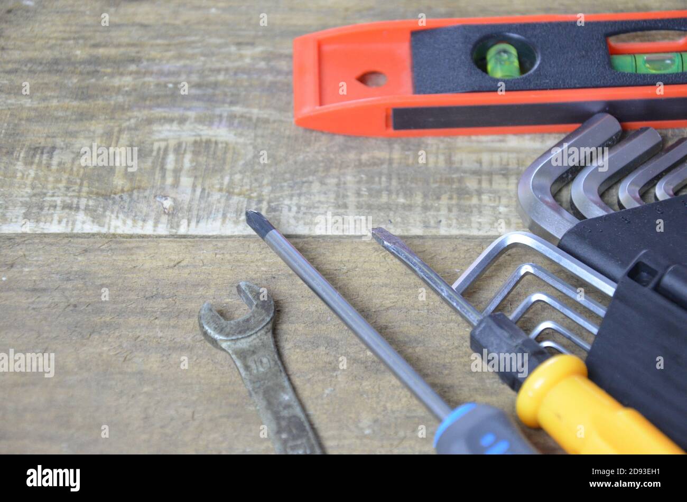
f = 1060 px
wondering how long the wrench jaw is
About 0.023 m.

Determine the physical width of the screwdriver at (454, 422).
About 0.027 m.

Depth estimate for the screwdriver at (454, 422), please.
About 0.272 m.

